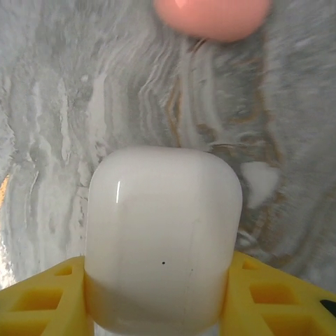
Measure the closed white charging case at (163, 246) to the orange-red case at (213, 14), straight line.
8.2 cm
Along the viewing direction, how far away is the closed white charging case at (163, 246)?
7.2 cm
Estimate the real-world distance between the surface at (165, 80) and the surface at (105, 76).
2.5 cm
